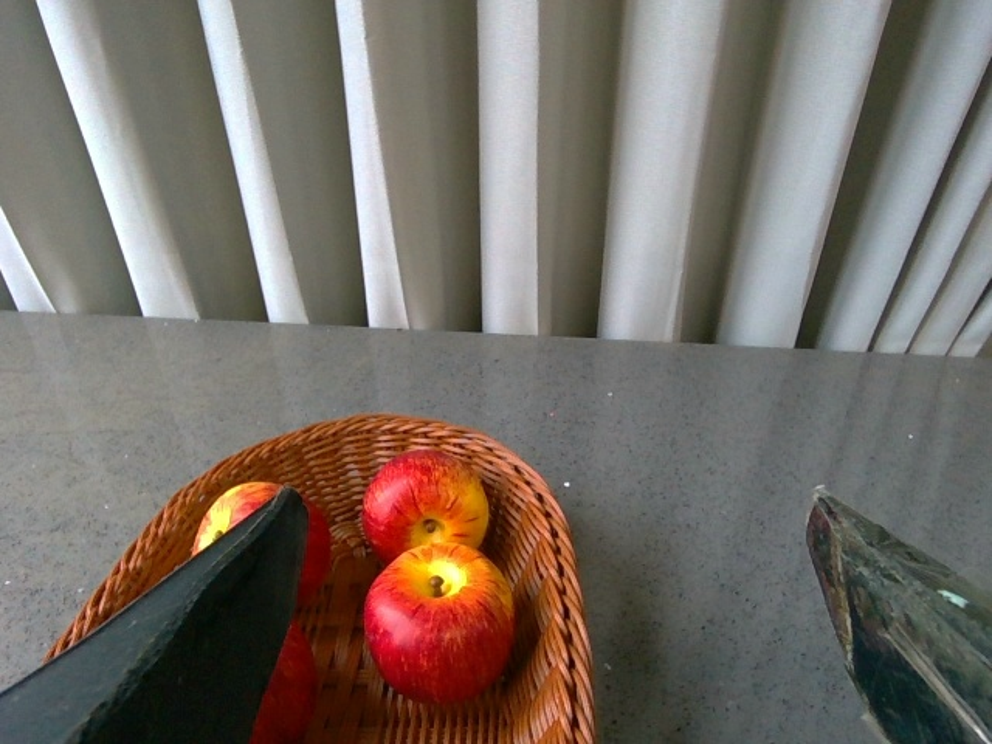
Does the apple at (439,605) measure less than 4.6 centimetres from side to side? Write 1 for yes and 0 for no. 0
